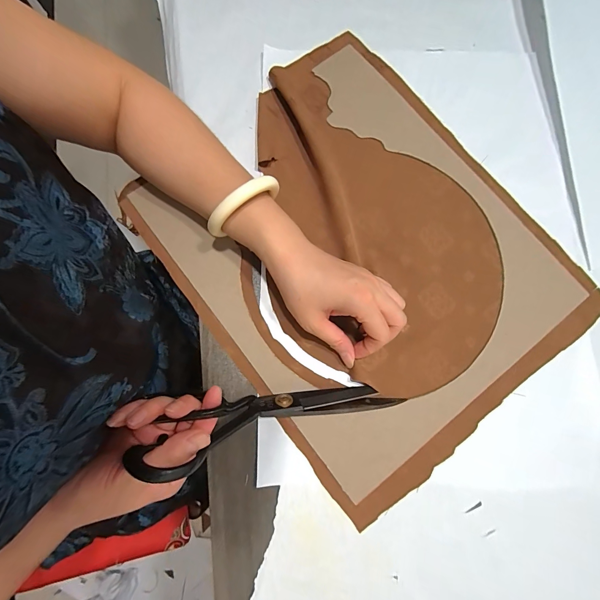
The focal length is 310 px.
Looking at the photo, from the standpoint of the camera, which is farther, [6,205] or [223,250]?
[223,250]

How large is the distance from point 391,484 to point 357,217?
275 mm

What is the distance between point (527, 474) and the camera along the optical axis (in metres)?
0.30

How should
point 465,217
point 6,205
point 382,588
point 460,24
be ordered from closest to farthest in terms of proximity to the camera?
point 6,205 → point 382,588 → point 465,217 → point 460,24

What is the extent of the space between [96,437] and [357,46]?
0.50m

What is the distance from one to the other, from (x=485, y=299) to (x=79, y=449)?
38.3 centimetres

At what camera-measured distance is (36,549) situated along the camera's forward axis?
0.22 meters

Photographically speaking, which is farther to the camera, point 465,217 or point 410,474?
point 465,217

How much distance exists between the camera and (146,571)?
0.92 meters

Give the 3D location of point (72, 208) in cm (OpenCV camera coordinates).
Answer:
(-16.8, -6.7, 23.2)

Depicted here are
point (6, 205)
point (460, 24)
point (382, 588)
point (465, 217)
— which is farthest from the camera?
point (460, 24)

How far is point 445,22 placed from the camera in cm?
40.4

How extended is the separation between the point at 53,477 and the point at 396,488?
0.908ft

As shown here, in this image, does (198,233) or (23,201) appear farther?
(198,233)

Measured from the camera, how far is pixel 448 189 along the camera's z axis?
14.49 inches

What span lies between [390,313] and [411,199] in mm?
152

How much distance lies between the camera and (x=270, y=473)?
0.961 ft

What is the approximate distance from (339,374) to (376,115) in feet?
1.00

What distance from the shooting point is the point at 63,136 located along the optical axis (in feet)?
0.98

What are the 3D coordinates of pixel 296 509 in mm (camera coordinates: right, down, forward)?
(-3, 198, 293)

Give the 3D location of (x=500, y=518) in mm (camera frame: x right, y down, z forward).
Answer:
(190, 207, 296)

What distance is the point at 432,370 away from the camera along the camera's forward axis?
0.32 meters

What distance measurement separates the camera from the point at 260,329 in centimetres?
32.9
